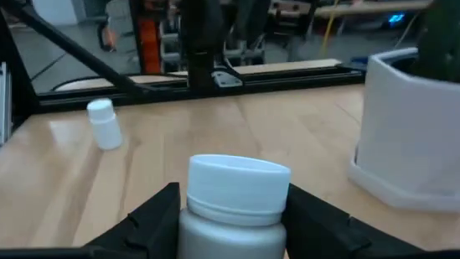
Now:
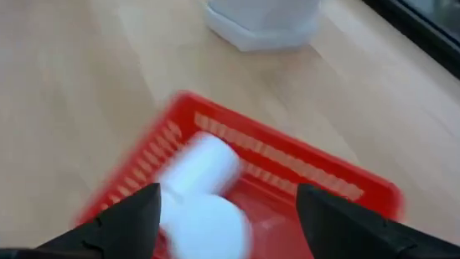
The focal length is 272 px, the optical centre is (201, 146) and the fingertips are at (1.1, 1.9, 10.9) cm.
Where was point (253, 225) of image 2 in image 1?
out of view
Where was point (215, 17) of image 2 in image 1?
[359, 170]
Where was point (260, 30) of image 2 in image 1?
[412, 191]
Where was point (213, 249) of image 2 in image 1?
out of view
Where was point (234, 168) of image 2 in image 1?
out of view
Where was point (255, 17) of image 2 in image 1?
[408, 178]
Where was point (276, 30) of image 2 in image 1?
[431, 194]
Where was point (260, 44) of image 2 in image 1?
[411, 203]
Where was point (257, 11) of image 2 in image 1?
[411, 173]
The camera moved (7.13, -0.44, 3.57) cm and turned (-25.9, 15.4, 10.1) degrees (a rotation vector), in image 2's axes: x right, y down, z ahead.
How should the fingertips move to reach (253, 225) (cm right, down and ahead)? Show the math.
Match in image 1: out of view, so can't triangulate
Estimated depth ≈ 20.0 cm
Right of the camera = (x - centre x) × depth / focal length = (253 - 201) × 20.0 / 272 = 3.8 cm
Down from the camera = (y - centre y) × depth / focal length = (225 - 146) × 20.0 / 272 = 5.8 cm
Offset = (right, down, depth) - fingertips = (3.8, 5.8, 20.0) - (1.1, 1.9, 10.9) = (2.7, 3.9, 9.1) cm
Would closing now pinch that exact spot? no
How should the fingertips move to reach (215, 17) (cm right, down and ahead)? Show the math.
Match in image 1: (359, 170)
Lens distortion: small
With the camera's turn undone = (359, 170) rotated by (25.9, -15.4, -10.1) degrees = (271, 25)
Shift in x = 271 - 215 = 56 px
Pixels from centre = 271 - 201 = 70 px
Depth = (focal length × move right - pixels from centre × move ahead) / shift = (272 × 7.13 - 70 × 3.57) / 56 = (1939.36 - 249.9) / 56 = 1689.46 / 56 = 30.2 cm
Right of the camera ≈ 1.6 cm
Down from the camera ≈ -14.5 cm
Offset = (right, down, depth) - fingertips = (1.6, -14.5, 30.2) - (1.1, 1.9, 10.9) = (0.5, -16.4, 19.3) cm
Would closing now pinch that exact spot? no
